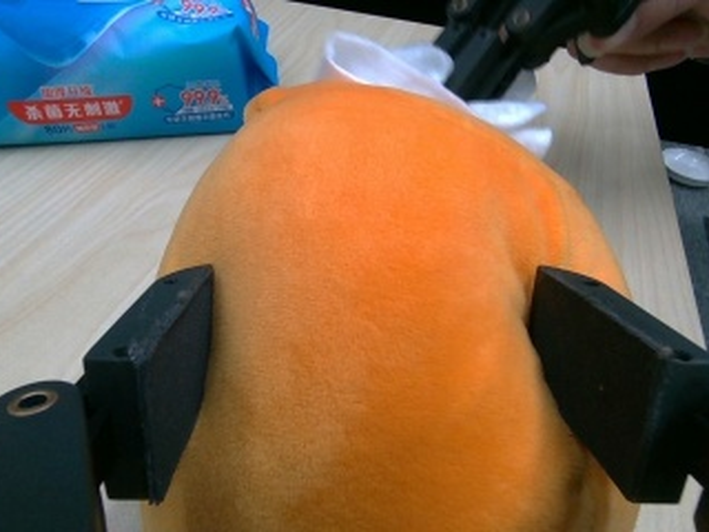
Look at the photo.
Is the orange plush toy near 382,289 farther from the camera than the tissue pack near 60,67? no
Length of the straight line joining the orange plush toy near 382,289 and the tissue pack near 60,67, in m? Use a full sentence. A string stretched from the orange plush toy near 382,289 to the tissue pack near 60,67 would measure 0.235 metres.
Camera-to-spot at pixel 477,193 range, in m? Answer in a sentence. The distance from the camera to the spot at pixel 477,193 comes out to 0.098 metres.
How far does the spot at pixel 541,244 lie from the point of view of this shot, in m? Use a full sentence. The spot at pixel 541,244 lies at roughly 0.104 metres from the camera.
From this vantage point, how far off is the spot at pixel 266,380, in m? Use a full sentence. The spot at pixel 266,380 is at a depth of 0.083 metres.
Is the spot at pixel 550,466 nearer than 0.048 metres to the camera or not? no
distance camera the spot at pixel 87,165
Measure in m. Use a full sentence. The distance between the lens and the spot at pixel 87,165 is 0.254 metres.
